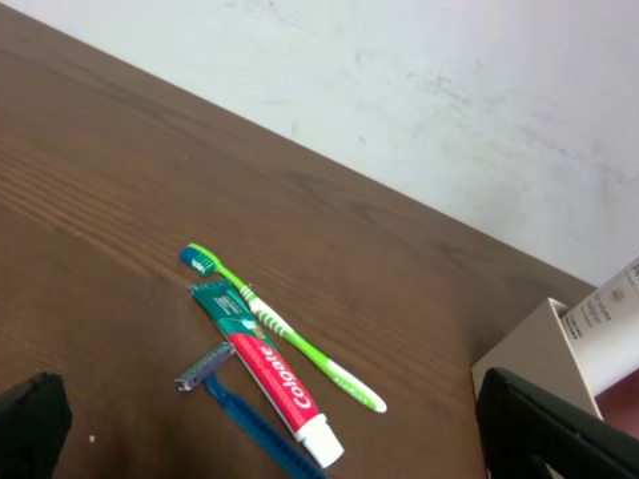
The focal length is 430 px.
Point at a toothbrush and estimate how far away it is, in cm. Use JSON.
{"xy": [199, 258], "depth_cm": 33.1}
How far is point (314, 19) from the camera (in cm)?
50.9
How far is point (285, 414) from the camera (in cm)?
25.1
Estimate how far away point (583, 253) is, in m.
0.589
